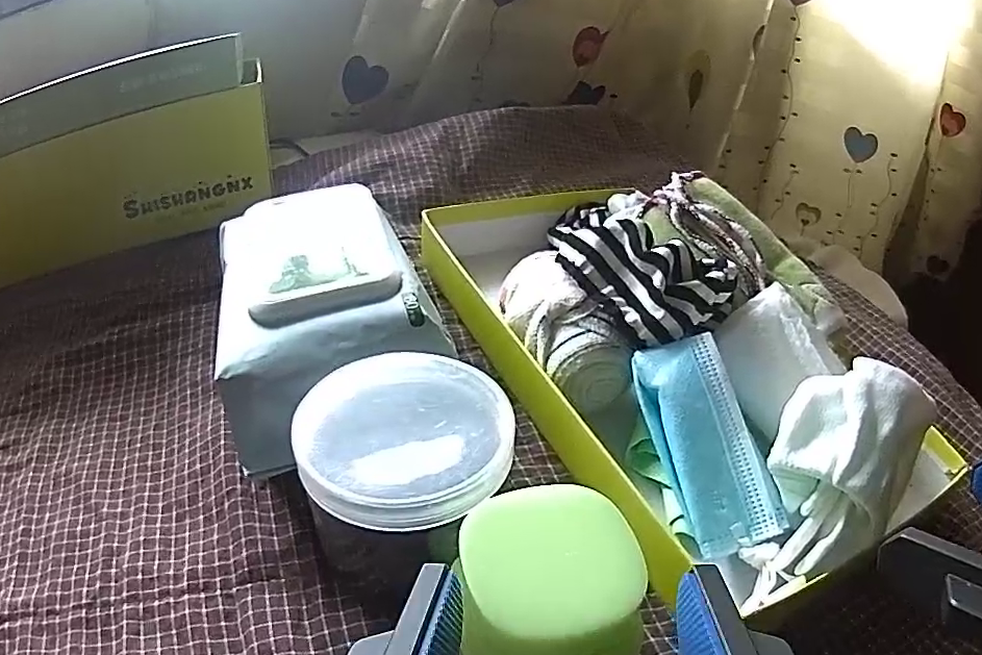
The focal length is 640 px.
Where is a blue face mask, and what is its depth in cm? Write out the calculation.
Location: (714, 467)
Opposite edges: (663, 346), (747, 544)
Size in pixels = √((747 − 663)² + (544 − 346)²) = 215 px
Actual size ≈ 8.3 cm
Distance = focal length × actual size ÷ size in pixels = 640 × 8.3 ÷ 215 = 24.7 cm
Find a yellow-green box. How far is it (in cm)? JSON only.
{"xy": [165, 171], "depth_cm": 34.4}
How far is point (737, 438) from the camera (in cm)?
23.4
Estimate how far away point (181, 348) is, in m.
0.293
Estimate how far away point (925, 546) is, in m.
0.130
